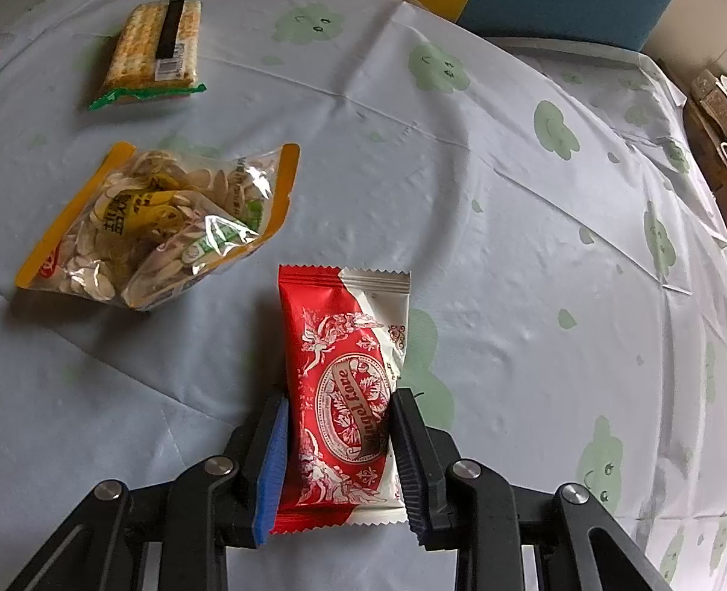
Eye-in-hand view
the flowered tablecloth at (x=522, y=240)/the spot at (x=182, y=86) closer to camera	The spot at (x=182, y=86)
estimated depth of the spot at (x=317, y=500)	4 inches
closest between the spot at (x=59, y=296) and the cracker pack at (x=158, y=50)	The spot at (x=59, y=296)
